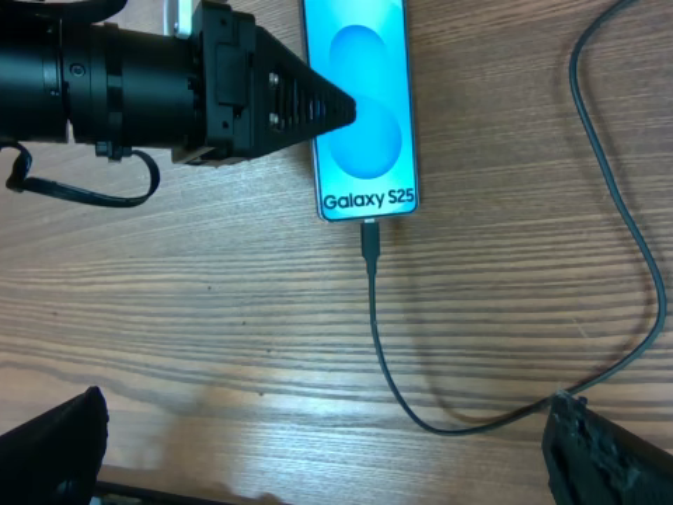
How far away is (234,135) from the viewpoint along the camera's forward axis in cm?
22.5

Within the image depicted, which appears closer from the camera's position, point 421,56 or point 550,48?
point 550,48

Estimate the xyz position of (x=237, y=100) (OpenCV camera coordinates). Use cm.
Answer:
(-4.6, -7.1, 21.2)

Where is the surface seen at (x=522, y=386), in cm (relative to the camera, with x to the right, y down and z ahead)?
(12.3, 8.9, 30.4)

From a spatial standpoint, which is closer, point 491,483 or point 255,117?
point 255,117

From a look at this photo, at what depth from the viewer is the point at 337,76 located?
11.56 inches

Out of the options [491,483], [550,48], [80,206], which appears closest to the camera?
[550,48]

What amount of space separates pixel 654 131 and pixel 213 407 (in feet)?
1.256

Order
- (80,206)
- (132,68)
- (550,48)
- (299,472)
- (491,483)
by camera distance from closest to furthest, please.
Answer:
(132,68) < (550,48) < (491,483) < (299,472) < (80,206)

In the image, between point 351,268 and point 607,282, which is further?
point 351,268

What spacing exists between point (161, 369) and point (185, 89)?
0.952 feet

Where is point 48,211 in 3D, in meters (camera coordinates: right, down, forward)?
(-0.288, -0.041, 0.445)

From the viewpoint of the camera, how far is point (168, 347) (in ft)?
1.349

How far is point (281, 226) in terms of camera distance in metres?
0.352

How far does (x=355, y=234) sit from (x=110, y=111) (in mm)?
179

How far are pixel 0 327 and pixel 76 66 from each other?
43.4 centimetres

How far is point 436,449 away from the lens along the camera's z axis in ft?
1.089

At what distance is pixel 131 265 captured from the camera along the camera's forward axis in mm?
415

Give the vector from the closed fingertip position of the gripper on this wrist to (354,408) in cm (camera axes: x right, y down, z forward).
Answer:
(1.6, 8.6, 25.6)

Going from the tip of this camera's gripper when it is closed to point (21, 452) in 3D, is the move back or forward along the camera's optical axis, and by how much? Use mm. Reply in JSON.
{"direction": "back", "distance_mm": 27}

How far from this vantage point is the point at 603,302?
279 millimetres

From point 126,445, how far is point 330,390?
24.3 centimetres

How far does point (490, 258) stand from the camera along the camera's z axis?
11.78 inches

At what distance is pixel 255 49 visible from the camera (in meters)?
0.224

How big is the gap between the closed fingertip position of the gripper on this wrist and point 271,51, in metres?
0.196

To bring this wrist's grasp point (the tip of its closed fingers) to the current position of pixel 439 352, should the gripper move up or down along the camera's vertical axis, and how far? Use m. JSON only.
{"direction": "down", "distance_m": 0.036}

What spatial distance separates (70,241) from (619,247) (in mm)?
460
